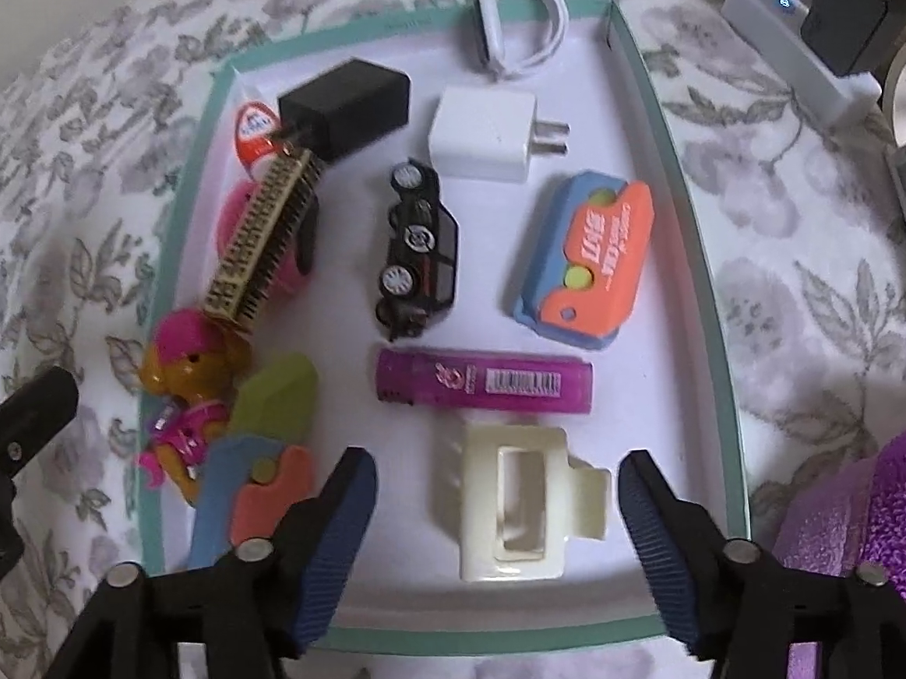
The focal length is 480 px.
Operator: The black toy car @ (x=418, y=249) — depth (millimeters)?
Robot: 168
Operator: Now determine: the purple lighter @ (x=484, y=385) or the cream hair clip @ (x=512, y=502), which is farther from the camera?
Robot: purple lighter
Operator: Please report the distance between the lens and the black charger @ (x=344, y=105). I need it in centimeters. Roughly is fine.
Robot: 18
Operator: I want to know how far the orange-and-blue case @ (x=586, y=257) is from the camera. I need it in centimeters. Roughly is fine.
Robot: 17
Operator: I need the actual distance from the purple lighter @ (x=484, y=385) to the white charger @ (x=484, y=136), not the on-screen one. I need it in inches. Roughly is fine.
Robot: 4
